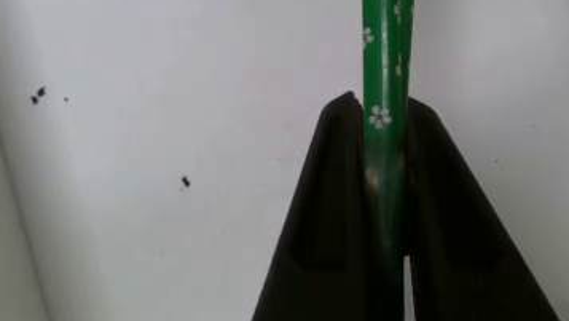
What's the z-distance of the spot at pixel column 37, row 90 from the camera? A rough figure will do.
25 centimetres
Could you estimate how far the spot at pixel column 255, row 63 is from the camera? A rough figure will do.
24 centimetres
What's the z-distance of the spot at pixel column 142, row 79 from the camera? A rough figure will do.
24 centimetres
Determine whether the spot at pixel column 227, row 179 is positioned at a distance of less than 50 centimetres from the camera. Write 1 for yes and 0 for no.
1
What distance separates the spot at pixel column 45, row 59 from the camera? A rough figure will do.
25 centimetres
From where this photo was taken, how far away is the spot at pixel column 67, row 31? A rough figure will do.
25 centimetres
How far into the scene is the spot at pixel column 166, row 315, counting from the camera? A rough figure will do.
24 centimetres
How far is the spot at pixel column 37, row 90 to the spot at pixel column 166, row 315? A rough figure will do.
12 centimetres
